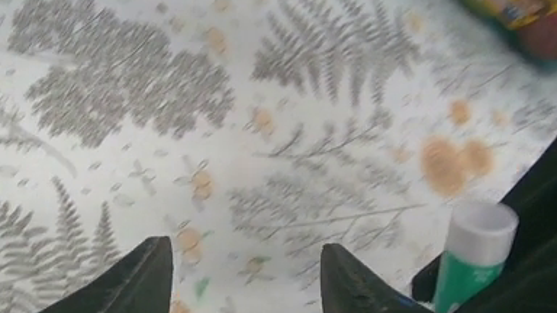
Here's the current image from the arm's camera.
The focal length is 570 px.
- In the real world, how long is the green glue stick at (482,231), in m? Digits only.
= 0.034
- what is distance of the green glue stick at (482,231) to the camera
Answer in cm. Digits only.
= 17.3
